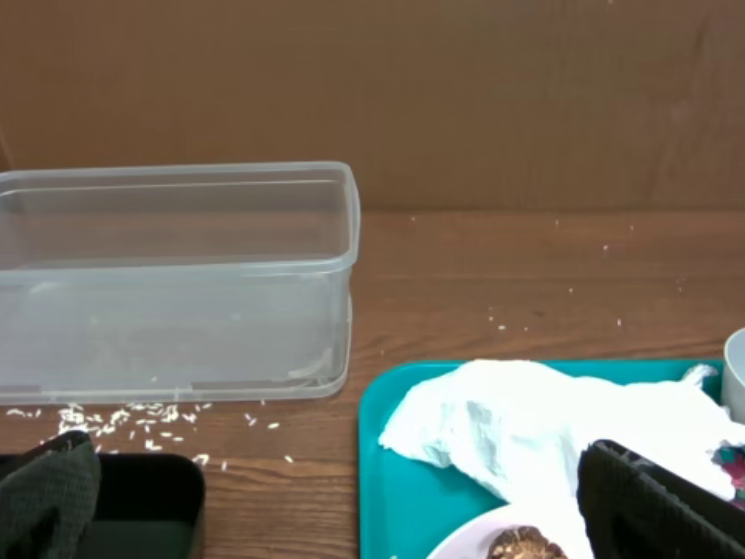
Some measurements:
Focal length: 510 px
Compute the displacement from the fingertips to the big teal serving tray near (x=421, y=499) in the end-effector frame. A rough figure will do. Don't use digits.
forty-three millimetres right / one hundred fifty millimetres down / one hundred nineteen millimetres forward

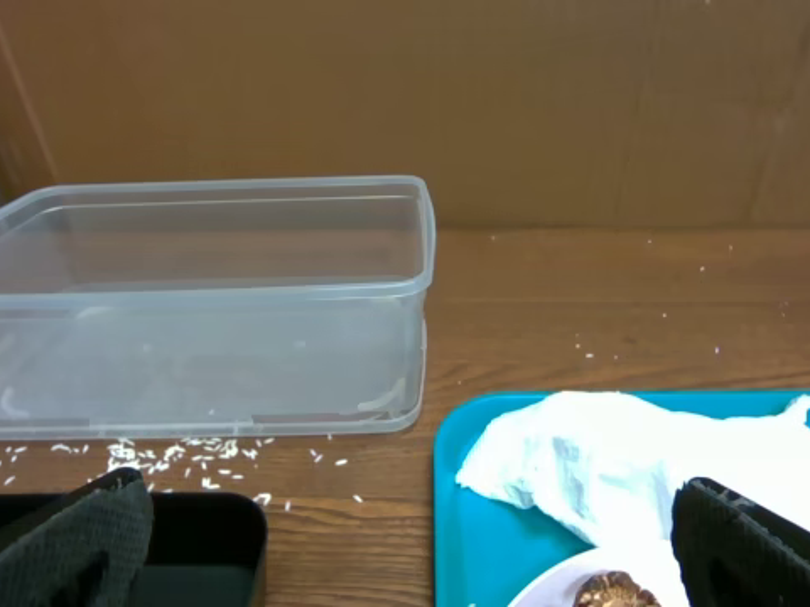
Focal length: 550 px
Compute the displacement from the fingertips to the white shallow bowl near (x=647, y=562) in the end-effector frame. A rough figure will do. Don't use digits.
one hundred two millimetres right / one hundred thirty-five millimetres down / ninety-five millimetres forward

